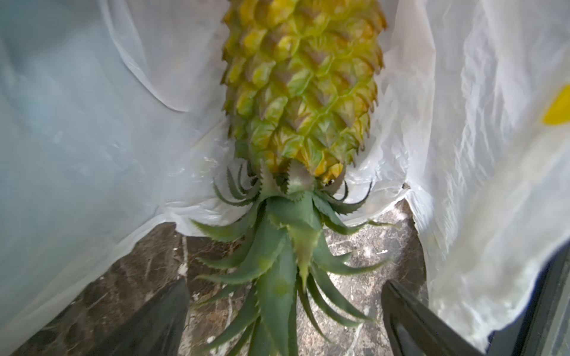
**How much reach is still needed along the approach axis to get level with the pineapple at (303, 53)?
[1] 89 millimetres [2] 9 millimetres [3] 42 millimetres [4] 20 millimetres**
3

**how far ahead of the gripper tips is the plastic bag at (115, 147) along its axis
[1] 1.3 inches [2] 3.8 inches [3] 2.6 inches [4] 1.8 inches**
2

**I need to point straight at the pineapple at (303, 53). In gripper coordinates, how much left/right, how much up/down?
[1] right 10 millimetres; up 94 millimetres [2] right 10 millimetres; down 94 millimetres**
1

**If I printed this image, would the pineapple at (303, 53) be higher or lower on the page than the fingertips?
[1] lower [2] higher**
2

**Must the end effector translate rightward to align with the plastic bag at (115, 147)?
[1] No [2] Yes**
1

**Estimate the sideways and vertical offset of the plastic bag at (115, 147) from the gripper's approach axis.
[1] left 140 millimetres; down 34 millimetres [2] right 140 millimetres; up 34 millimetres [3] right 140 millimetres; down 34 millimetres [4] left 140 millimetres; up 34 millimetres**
4

